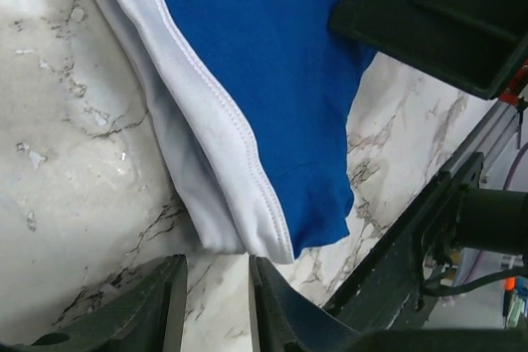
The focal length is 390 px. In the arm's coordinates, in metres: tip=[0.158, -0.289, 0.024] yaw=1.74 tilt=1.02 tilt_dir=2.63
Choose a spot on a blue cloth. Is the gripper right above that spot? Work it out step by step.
Blue cloth: at (256, 28)
Going straight down, the gripper lands at: (190, 258)
Offset right in the image ≈ 0.025 m
Offset up in the image ≈ 0.091 m
Image right, in the arm's axes = (cos(yaw), sin(yaw)) = (cos(1.74), sin(1.74)) = (-0.168, 0.986)
Image up, in the arm's axes = (-sin(yaw), cos(yaw)) = (-0.986, -0.168)
Move = offset right × image right + offset up × image up = 0.025 × (-0.168, 0.986) + 0.091 × (-0.986, -0.168) = (-0.094, 0.009) m
Target = tip + move = (0.158, -0.289) + (-0.094, 0.009) = (0.064, -0.280) m
Length of the move = √((-0.094)² + 0.009²) = 0.094 m
Lined up (within 0.02 m)? 0.094 ≥ 0.02, so no
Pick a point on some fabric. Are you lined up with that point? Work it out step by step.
Fabric: at (249, 82)
Going straight down, the gripper lands at: (190, 258)
Offset right in the image ≈ 0.021 m
Offset up in the image ≈ 0.070 m
Image right, in the arm's axes = (cos(yaw), sin(yaw)) = (cos(1.74), sin(1.74)) = (-0.168, 0.986)
Image up, in the arm's axes = (-sin(yaw), cos(yaw)) = (-0.986, -0.168)
Move = offset right × image right + offset up × image up = 0.021 × (-0.168, 0.986) + 0.070 × (-0.986, -0.168) = (-0.073, 0.009) m
Target = tip + move = (0.158, -0.289) + (-0.073, 0.009) = (0.085, -0.280) m
Length of the move = √((-0.073)² + 0.009²) = 0.074 m
Lined up (within 0.02 m)? 0.074 ≥ 0.02, so no
